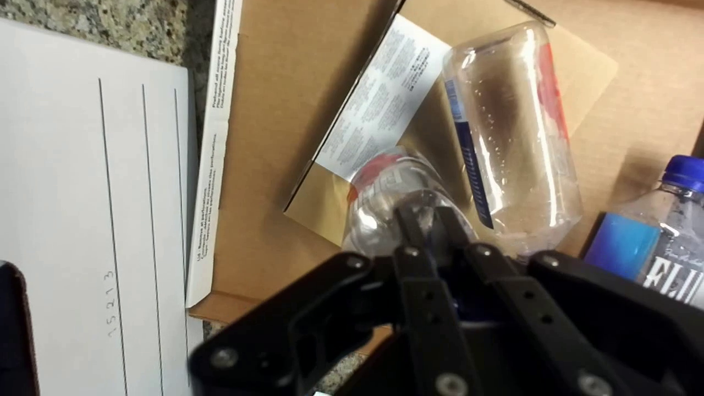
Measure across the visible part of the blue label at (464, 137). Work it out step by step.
Actual size ≈ 10.2 cm
Edge pixels: (451, 81), (486, 226)
Size in the image = sqrt((486 - 451)^2 + (226 - 81)^2) = 149 px
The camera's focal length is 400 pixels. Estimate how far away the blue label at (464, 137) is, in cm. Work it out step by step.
Distance = focal length * actual size / size in the image = 400 * 10.2 / 149 = 27.4 cm
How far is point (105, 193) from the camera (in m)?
0.242
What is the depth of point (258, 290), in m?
0.377
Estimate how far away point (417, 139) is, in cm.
31.5
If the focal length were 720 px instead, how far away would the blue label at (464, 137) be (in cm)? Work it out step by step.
Distance = focal length * actual size / size in the image = 720 * 10.2 / 149 = 49.3 cm
